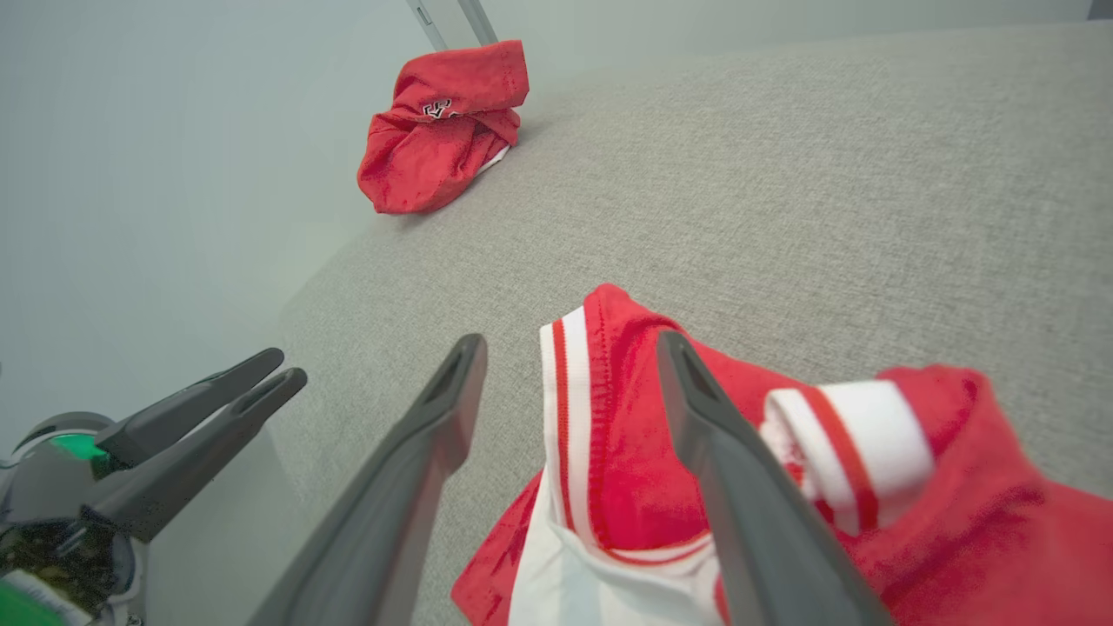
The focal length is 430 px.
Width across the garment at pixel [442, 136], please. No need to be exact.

roughly 131 mm

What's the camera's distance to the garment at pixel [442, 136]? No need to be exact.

roughly 364 mm

